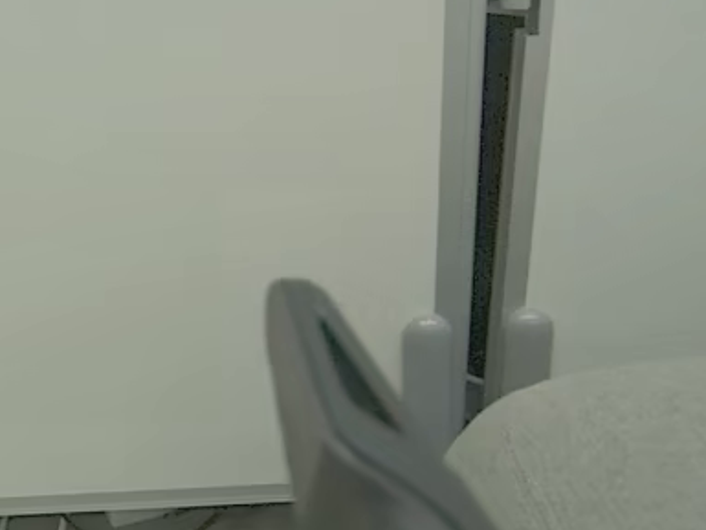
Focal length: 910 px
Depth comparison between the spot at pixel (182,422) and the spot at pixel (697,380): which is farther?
the spot at pixel (182,422)
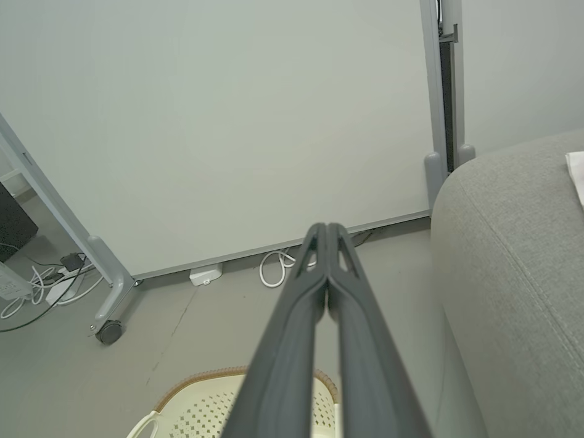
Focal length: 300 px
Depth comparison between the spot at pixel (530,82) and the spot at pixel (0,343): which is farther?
the spot at pixel (0,343)
